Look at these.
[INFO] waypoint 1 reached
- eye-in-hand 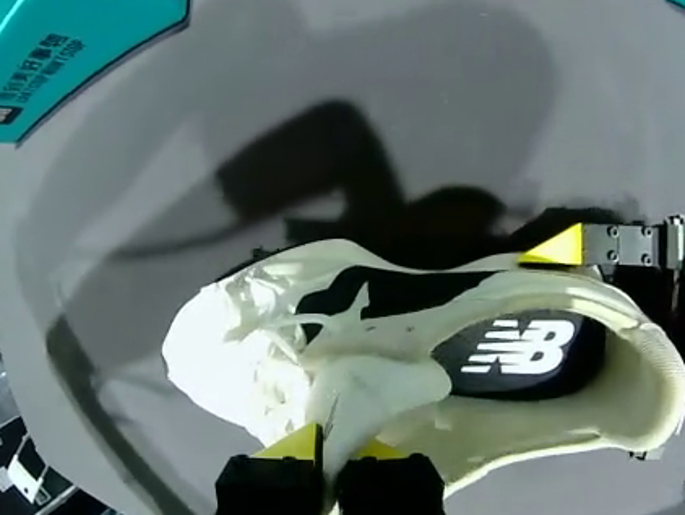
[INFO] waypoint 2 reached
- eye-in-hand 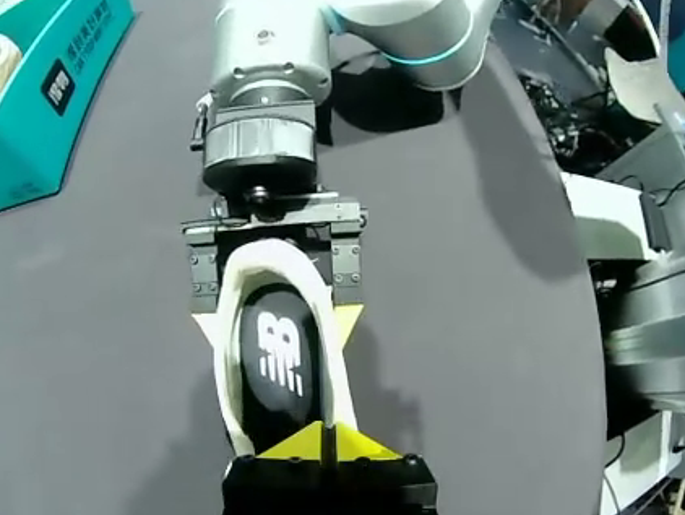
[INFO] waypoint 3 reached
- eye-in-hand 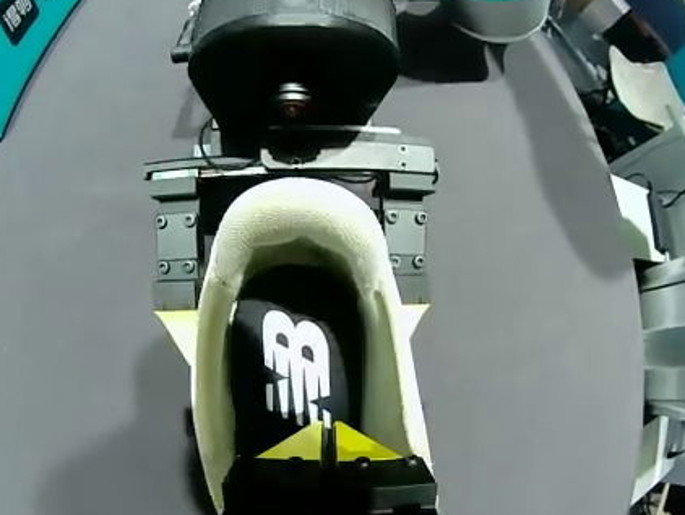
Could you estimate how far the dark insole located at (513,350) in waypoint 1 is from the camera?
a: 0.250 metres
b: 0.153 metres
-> b
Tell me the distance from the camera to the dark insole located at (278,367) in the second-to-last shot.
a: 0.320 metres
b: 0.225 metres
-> b
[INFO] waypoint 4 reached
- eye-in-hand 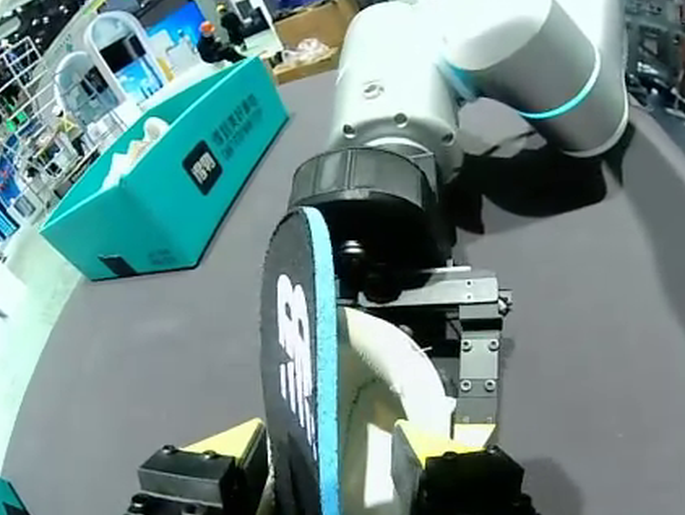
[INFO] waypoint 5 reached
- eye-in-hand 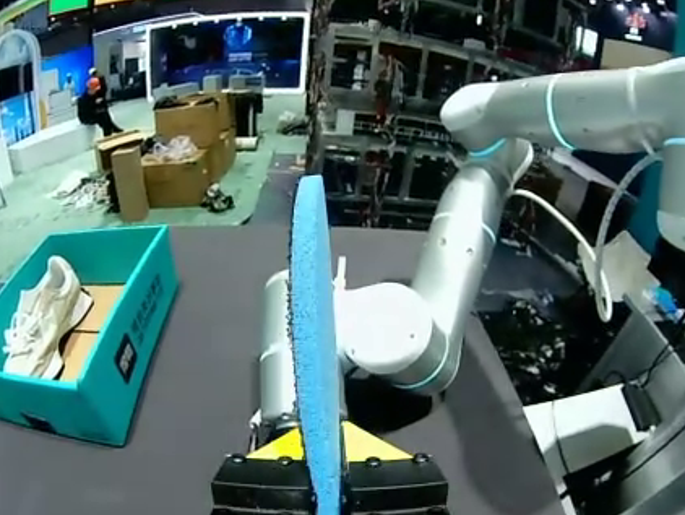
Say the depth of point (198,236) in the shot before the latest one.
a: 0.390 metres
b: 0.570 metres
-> a
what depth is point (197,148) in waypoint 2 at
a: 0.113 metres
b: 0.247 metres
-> b
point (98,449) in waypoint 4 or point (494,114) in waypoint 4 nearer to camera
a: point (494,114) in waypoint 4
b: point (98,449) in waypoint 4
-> b
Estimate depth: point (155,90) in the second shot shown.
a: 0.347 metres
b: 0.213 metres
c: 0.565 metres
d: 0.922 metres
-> a
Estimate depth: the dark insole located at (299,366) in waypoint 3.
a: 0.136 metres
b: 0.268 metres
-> a
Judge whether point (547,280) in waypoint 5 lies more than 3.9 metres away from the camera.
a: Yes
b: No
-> b
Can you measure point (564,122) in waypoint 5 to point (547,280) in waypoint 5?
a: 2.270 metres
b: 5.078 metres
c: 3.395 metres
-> a
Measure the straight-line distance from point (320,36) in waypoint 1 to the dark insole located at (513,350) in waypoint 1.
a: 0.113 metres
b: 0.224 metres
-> b
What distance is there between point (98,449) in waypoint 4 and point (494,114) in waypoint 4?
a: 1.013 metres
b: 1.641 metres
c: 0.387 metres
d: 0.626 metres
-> d
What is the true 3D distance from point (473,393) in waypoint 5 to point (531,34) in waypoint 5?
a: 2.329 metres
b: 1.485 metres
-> a
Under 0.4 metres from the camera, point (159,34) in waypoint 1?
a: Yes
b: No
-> a
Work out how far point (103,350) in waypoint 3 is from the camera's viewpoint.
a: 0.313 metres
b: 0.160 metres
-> b
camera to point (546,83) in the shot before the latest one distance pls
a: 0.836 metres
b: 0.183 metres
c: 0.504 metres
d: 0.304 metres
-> b
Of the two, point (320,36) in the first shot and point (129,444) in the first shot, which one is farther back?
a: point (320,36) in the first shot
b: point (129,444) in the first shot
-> b
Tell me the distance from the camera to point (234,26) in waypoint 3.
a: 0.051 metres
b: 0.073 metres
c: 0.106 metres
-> b
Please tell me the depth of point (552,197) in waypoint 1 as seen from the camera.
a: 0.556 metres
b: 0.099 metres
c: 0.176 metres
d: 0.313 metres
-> c
